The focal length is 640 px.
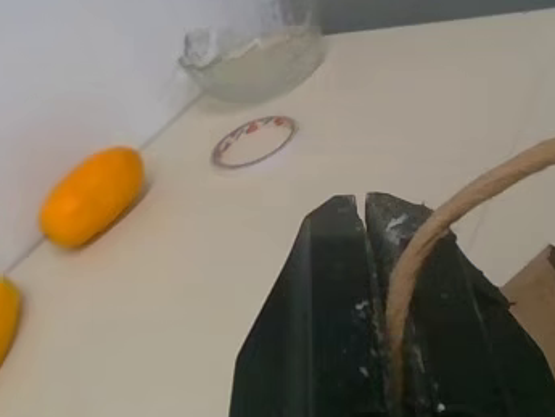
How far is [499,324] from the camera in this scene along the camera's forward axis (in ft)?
0.215

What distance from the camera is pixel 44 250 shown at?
1.925 feet

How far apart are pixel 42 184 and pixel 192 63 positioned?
200mm

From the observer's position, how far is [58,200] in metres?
0.551

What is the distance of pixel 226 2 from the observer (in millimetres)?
759

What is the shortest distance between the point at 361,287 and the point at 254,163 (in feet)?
1.637

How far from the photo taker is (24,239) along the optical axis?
593 millimetres

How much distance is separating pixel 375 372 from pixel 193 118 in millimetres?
659

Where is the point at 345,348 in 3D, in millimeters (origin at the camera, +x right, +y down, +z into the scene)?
(6, 13, 62)

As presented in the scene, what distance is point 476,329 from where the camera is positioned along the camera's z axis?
0.064m

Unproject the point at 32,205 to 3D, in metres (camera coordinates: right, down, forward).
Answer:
(-0.225, -0.004, 0.597)

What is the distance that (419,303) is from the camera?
66mm

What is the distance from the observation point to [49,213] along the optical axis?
1.813 ft

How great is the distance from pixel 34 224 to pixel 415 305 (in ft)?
1.921

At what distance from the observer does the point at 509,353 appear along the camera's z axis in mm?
62

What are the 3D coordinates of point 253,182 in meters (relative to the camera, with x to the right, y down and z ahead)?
(-0.020, -0.022, 0.539)

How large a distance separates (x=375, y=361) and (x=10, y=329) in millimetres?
479

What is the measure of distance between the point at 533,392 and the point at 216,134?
0.597m
